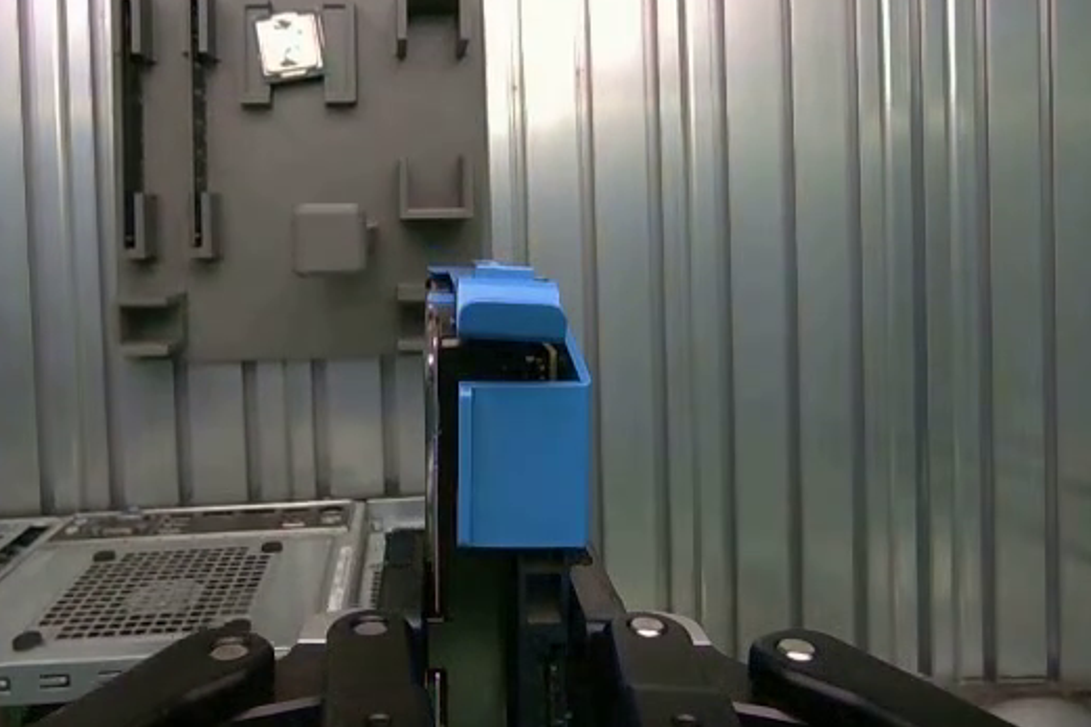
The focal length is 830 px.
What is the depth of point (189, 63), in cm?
45.9
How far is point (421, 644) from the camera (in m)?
0.115
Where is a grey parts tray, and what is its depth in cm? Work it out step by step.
Location: (304, 133)
Edges: (115, 170), (485, 162)
Size in pixels = √((485 - 115)² + (170 - 162)²) = 370 px
Real size ≈ 20.3 cm
Depth = focal length · real size / size in pixels = 830 · 20.3 / 370 = 45.5 cm
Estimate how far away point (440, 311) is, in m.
0.143
